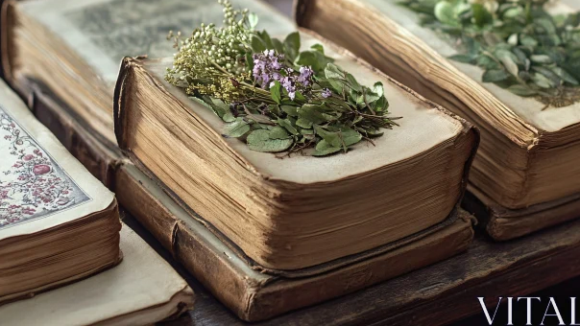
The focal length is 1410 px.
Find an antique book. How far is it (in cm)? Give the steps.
Location: (223, 252)
Edge pixels: (15, 87), (449, 256)
Apparent size = sqrt((449 - 15)^2 + (256 - 87)^2) = 466 px
Real size ≈ 25.5 cm
Depth = focal length * real size / apparent size = 1410 * 25.5 / 466 = 77.2 cm
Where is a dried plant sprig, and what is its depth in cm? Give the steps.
Location: (277, 89)
Edge pixels: (169, 37), (390, 128)
Apparent size = sqrt((390 - 169)^2 + (128 - 37)^2) = 239 px
Real size ≈ 13.0 cm
Depth = focal length * real size / apparent size = 1410 * 13.0 / 239 = 76.7 cm
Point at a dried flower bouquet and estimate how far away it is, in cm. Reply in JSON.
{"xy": [510, 19], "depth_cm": 89.2}
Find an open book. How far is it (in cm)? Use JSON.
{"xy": [504, 117], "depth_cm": 79.9}
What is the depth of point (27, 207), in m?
0.728
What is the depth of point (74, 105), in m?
0.886
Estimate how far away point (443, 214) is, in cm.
79.0
